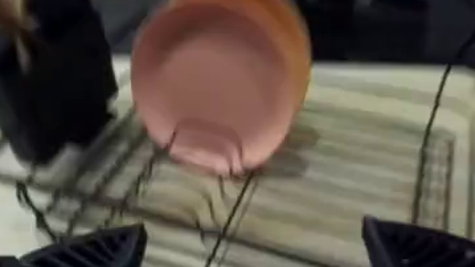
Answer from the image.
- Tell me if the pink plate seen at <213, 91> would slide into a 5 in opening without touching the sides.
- No.
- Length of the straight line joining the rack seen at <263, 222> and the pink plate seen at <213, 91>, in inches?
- Around 5.7 in.
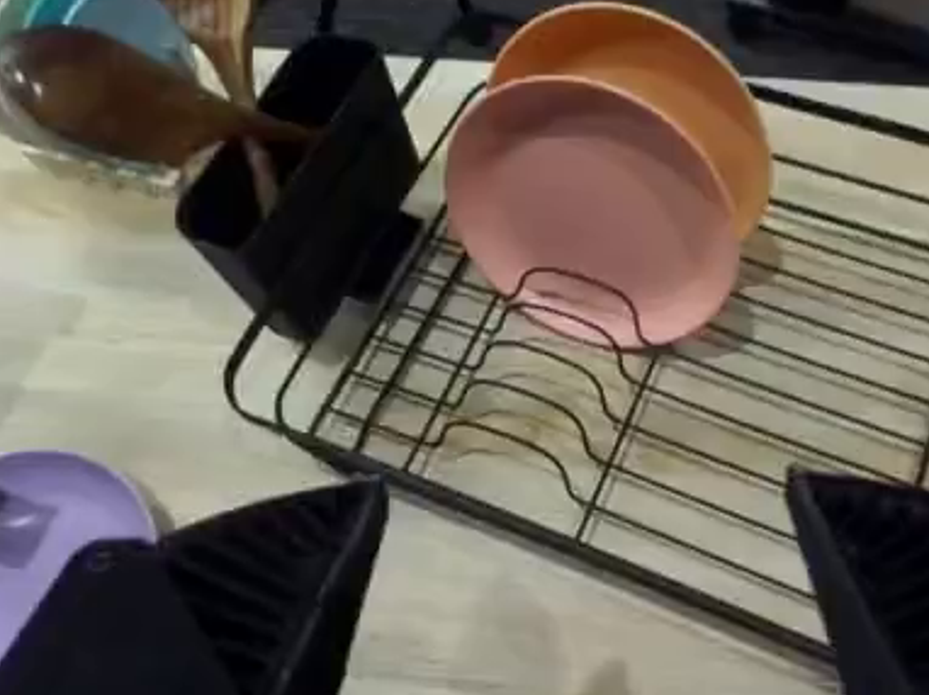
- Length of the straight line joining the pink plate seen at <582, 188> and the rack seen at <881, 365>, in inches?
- Around 8.4 in.
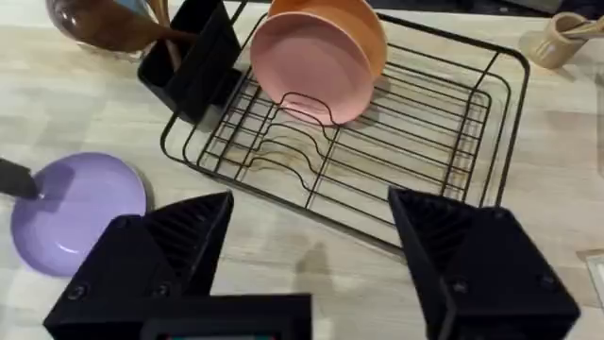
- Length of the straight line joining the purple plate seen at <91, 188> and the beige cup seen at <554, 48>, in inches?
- Around 28.2 in.
